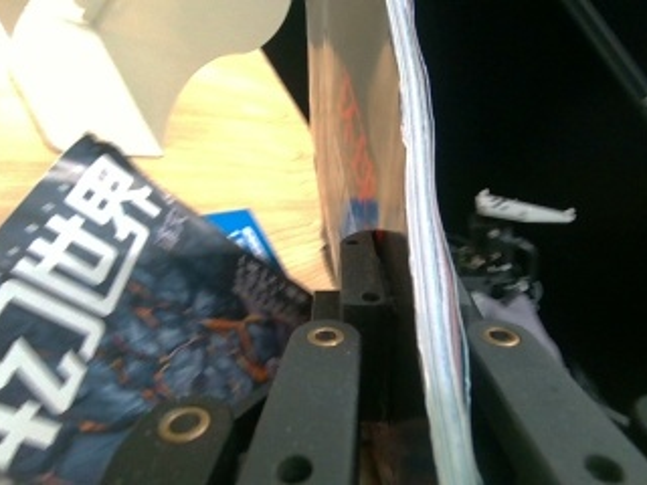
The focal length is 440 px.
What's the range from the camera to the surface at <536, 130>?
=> ~108.4 cm
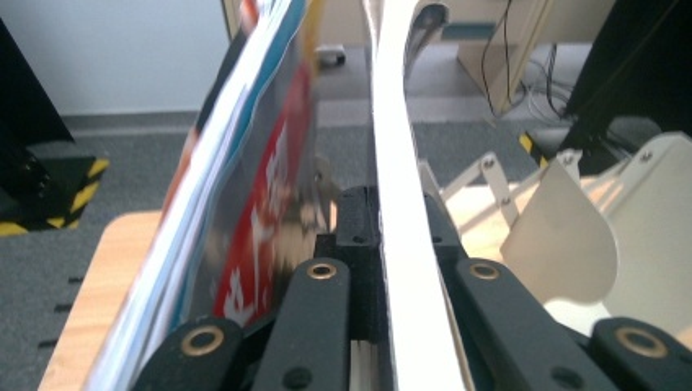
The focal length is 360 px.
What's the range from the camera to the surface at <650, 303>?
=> ~30.8 cm
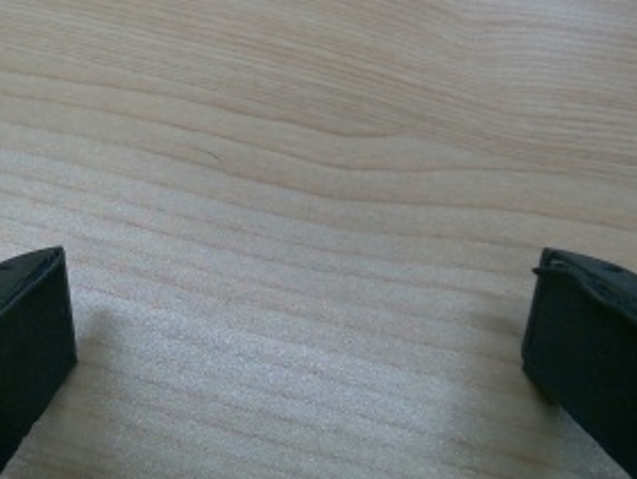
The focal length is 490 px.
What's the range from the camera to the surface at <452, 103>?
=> ~13.2 cm
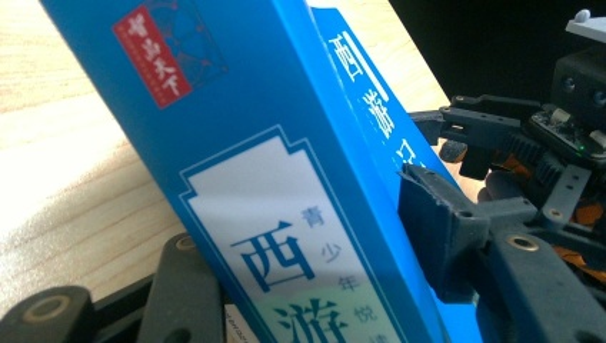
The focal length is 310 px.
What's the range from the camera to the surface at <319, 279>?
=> ~6.0 cm
